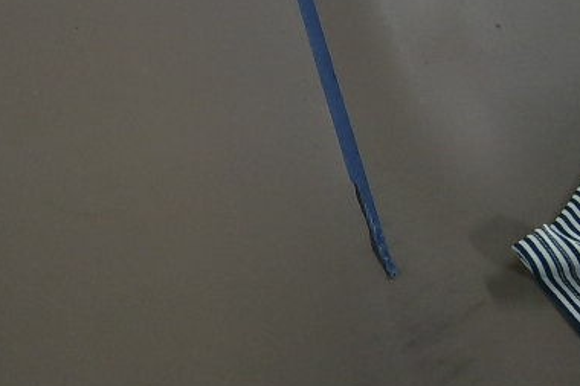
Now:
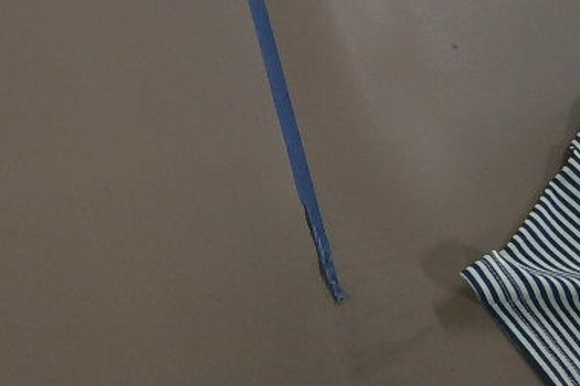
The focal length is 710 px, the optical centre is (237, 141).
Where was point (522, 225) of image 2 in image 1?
[570, 200]
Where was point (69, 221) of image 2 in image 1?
[125, 201]
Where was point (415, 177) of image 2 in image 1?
[463, 154]
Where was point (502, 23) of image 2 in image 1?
[544, 2]
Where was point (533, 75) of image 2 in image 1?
[576, 53]
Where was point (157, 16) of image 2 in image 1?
[204, 0]
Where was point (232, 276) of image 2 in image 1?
[286, 253]
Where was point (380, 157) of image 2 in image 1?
[428, 135]
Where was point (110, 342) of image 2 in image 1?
[169, 317]
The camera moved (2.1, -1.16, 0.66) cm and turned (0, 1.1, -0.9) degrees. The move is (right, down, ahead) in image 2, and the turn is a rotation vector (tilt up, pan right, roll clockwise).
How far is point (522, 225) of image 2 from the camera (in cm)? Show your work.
In image 1: (570, 200)
Lens distortion: small
Without the rotation = (570, 200) rotated by (0, -1.1, 0.9) degrees = (553, 205)
Parallax in x = 553 - 522 = 31 px
Pixels from centre = 553 - 237 = 316 px
Depth = (focal length × move right - pixels from centre × move ahead) / parallax = (710 × 2.1 - 316 × 0.66) / 31 = (1491 - 208.56) / 31 = 1282.44 / 31 = 41.4 cm
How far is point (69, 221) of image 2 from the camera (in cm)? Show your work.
In image 1: (125, 201)
Lens distortion: small
Without the rotation = (125, 201) rotated by (0, -1.1, 0.9) degrees = (110, 199)
Parallax in x = 110 - 69 = 41 px
Pixels from centre = 110 - 237 = -127 px
Depth = (focal length × move right - pixels from centre × move ahead) / parallax = (710 × 2.1 - (-127) × 0.66) / 41 = (1491 - (-83.82)) / 41 = 1574.82 / 41 = 38.4 cm
